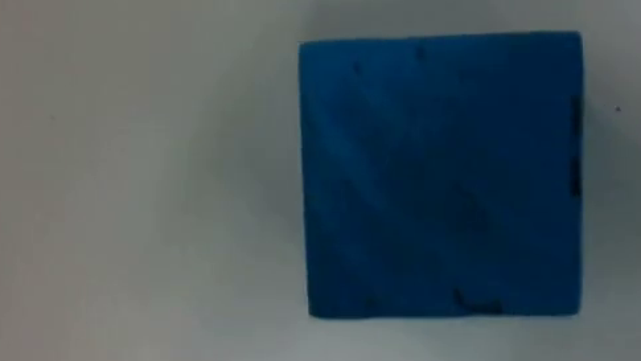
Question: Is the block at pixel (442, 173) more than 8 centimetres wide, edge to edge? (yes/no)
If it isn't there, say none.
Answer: no

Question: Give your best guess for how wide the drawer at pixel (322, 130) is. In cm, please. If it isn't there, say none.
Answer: none

